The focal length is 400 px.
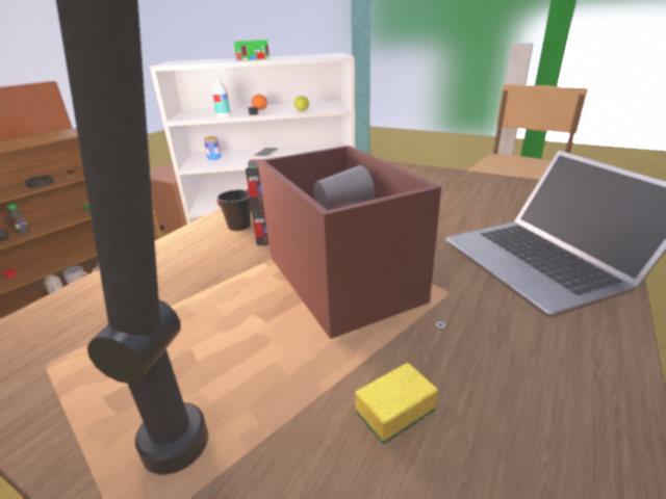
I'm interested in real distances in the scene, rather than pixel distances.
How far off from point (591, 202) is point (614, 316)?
26.8 cm

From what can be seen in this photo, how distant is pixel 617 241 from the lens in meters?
0.758

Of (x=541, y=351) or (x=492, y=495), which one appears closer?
(x=492, y=495)

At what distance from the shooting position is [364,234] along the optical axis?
578 millimetres

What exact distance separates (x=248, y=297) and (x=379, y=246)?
0.947 feet

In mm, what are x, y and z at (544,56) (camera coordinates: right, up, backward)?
(1281, 1168, -2399)

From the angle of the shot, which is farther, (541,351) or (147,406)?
(541,351)

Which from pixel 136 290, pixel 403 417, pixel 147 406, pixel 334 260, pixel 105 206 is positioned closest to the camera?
pixel 105 206

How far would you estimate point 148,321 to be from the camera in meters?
0.372

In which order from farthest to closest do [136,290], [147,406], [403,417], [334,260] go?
[334,260] → [403,417] → [147,406] → [136,290]

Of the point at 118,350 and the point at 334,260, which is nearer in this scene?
the point at 118,350

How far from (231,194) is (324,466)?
0.732 m

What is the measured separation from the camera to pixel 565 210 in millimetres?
861

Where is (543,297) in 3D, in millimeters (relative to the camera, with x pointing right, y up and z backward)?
(369, -85, -695)

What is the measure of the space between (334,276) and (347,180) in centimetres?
22.1

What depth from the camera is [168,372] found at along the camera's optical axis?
1.370 ft

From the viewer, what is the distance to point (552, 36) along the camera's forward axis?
2340 millimetres

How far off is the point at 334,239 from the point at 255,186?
0.364 m

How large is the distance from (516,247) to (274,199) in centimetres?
52.3

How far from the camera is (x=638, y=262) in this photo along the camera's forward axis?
2.364 feet

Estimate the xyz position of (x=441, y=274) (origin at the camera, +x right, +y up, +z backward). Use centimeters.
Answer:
(21.7, -5.1, -79.2)

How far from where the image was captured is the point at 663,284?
1.953 meters

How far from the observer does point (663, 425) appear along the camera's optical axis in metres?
0.484
